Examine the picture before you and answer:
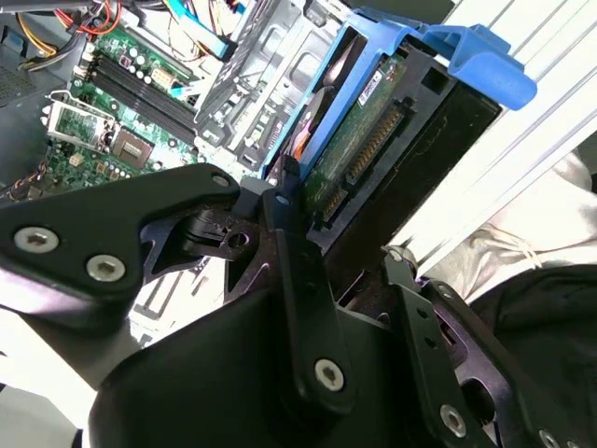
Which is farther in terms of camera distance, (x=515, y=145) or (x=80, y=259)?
(x=515, y=145)

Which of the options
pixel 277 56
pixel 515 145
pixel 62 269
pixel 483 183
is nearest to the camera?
pixel 62 269

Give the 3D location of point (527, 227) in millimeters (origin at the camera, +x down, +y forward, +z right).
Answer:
(10, 723, 455)

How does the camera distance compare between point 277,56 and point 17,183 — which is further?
point 17,183

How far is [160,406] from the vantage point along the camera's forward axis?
0.05m

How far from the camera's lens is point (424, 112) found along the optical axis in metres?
0.10

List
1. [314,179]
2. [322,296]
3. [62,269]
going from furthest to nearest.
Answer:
[314,179]
[322,296]
[62,269]

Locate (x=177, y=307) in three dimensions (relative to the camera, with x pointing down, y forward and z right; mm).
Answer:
(112, 485, -158)

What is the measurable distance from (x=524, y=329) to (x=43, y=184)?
2.794 feet

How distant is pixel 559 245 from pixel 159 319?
71.7 centimetres

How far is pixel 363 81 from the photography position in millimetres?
127

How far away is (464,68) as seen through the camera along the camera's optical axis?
0.09m

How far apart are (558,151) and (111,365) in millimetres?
501

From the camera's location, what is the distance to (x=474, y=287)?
784mm

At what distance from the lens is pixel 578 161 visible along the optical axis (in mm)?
597

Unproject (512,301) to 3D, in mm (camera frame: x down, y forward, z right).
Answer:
(160, 737, 433)

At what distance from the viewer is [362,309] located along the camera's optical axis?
11.9cm

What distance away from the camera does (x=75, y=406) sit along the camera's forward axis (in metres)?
0.06

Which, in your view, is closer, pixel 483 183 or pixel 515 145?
pixel 515 145

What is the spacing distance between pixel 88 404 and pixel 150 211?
0.04m

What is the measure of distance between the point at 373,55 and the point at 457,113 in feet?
0.14

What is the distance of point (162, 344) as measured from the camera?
2.49 inches

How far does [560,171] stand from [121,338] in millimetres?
708
